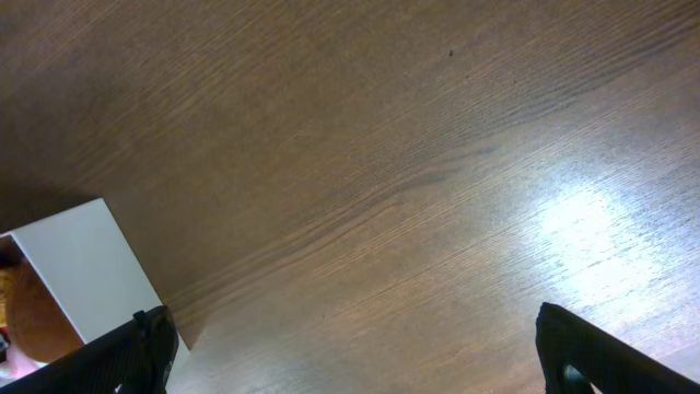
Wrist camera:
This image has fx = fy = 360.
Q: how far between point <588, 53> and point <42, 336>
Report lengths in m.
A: 0.526 metres
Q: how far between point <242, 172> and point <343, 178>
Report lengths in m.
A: 0.095 metres
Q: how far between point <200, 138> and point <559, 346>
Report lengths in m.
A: 0.316 metres
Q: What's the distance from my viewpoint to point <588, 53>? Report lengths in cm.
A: 29.2 centimetres
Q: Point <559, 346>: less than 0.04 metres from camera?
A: No
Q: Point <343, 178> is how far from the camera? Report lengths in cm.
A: 32.9 centimetres
